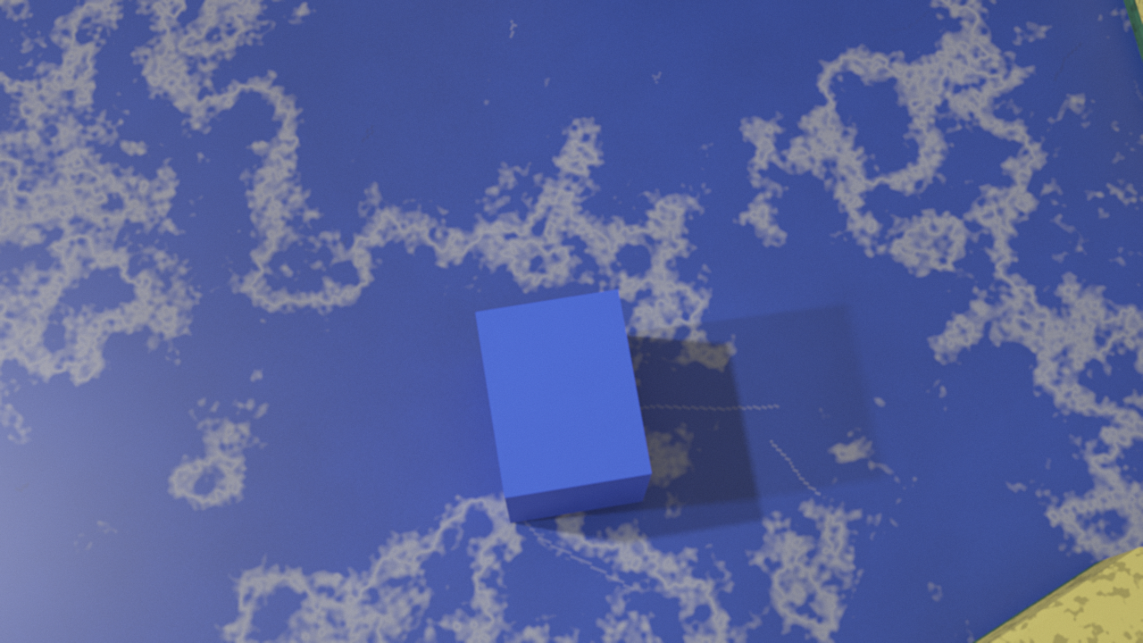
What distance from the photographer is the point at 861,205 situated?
17.26 inches

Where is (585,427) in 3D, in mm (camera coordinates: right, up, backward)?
(3, -25, -378)

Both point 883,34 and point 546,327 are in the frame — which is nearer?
point 546,327

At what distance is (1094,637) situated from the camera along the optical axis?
1.232 feet

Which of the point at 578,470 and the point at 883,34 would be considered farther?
the point at 883,34

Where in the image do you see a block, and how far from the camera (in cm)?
(563, 405), 37.9 cm

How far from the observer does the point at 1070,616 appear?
0.377 metres

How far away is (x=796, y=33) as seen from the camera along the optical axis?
1.482 feet

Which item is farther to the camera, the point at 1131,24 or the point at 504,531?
the point at 1131,24

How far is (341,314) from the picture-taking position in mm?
430

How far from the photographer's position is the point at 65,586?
0.410 m

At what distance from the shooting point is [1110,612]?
1.237 ft

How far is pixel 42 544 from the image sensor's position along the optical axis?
413mm

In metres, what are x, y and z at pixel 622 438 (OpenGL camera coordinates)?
(0.012, -0.028, -0.377)

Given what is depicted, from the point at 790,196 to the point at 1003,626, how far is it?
12.7cm

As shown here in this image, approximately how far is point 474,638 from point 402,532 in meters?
0.033

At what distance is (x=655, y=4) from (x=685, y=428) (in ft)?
0.404

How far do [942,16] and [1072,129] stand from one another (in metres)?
0.049
